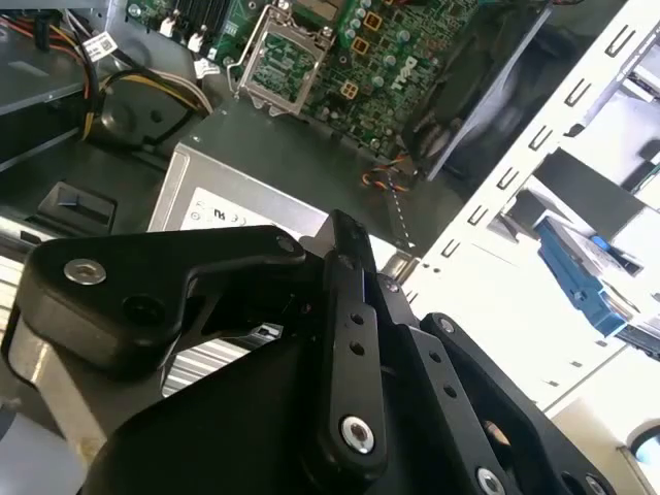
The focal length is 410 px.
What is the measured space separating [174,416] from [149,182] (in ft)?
1.045

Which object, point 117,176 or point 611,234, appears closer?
point 611,234

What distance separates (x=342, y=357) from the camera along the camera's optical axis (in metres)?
0.076

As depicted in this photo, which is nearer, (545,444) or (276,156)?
(545,444)

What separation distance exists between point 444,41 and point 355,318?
0.282 m

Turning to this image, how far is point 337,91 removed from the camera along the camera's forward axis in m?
0.322

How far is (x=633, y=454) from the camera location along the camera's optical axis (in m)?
2.002

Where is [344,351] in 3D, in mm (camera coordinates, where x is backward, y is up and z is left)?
(-78, -20, -3)

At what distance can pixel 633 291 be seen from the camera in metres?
0.319

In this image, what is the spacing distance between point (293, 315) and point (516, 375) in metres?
0.490

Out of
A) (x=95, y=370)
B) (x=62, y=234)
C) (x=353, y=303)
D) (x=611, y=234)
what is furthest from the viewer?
(x=611, y=234)

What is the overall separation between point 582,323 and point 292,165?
404 millimetres

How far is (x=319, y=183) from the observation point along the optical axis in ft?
0.822

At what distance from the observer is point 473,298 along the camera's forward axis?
44.6 centimetres

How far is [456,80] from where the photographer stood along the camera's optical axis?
239mm

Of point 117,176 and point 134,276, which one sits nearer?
point 134,276

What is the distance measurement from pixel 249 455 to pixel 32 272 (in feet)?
0.150

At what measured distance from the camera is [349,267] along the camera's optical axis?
116 mm

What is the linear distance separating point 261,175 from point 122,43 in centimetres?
20.0

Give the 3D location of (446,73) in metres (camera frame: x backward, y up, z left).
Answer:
(-0.259, 0.111, -0.075)

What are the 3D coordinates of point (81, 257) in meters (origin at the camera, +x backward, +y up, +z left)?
(-0.074, -0.002, 0.045)

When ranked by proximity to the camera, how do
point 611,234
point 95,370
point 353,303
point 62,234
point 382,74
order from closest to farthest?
1. point 95,370
2. point 353,303
3. point 62,234
4. point 611,234
5. point 382,74

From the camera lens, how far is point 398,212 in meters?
0.275
